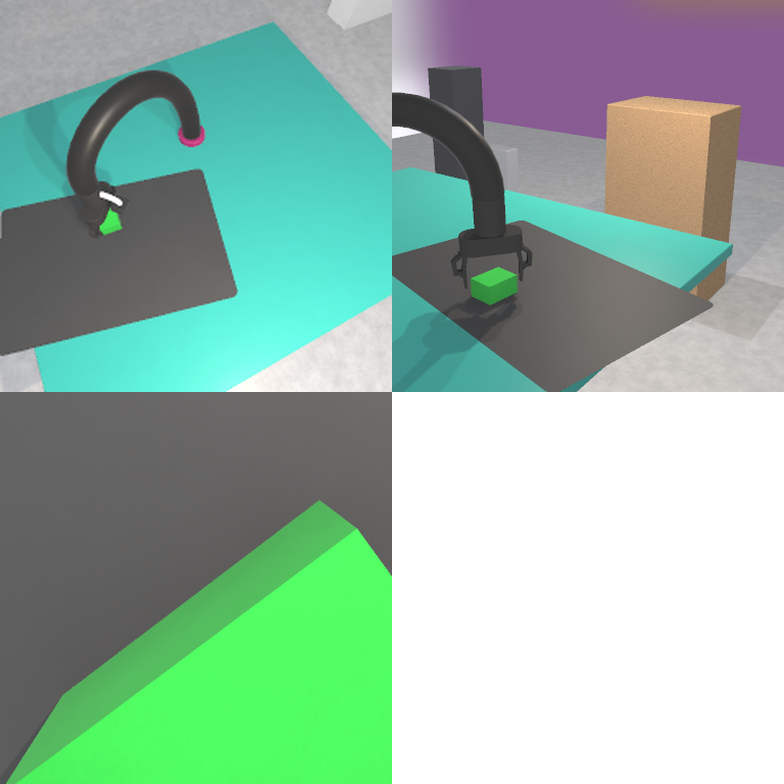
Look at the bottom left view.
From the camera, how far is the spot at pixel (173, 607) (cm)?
roughly 12.8 centimeters

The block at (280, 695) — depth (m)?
roughly 0.091 meters

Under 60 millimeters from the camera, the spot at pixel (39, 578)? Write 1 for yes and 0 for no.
0

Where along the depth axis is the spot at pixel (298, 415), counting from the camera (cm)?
roughly 11.7 centimeters

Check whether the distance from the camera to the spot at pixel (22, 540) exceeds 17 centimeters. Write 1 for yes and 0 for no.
0

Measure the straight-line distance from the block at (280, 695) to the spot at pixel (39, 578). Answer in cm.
roughly 6.2 centimeters

